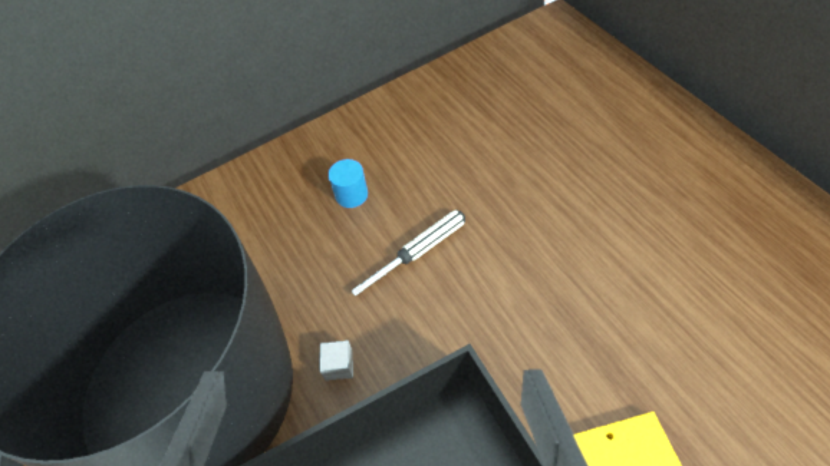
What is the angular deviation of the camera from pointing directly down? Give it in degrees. Roughly 34 deg
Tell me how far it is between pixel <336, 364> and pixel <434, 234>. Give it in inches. Roughly 6.3 in
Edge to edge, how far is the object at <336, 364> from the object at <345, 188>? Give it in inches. Roughly 6.4 in
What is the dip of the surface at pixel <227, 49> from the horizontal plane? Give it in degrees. Roughly 90 deg
